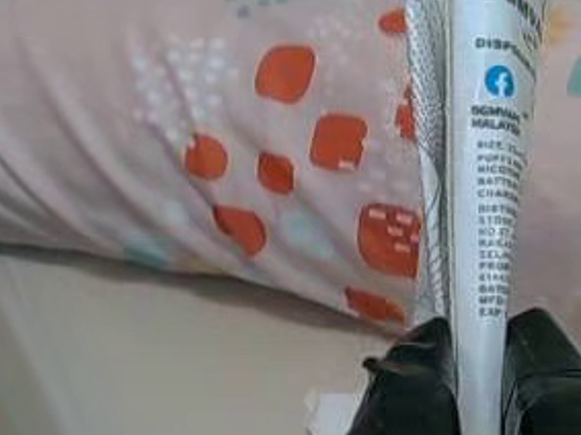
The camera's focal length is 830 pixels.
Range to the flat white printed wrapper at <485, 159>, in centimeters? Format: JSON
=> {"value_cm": 10.9}
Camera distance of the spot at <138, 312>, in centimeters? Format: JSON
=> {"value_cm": 45.1}
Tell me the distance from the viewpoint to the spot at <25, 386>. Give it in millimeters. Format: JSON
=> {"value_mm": 436}
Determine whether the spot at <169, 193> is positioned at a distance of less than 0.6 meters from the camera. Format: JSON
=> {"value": true}
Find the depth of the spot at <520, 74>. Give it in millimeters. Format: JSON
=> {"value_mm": 116}
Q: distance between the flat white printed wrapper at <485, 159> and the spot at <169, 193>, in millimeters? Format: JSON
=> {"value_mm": 314}
